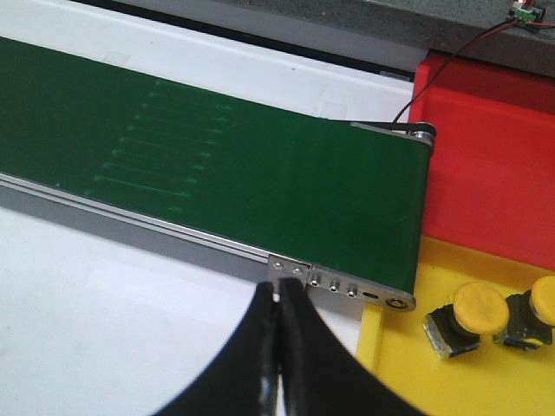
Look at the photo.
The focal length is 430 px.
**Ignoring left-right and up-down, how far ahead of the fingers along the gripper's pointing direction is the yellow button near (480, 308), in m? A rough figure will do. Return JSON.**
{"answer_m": 0.16}

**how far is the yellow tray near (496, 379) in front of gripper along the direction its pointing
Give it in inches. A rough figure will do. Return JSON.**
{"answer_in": 7}

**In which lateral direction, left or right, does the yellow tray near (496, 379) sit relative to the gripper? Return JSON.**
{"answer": "right"}

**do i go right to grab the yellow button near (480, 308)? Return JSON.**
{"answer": true}

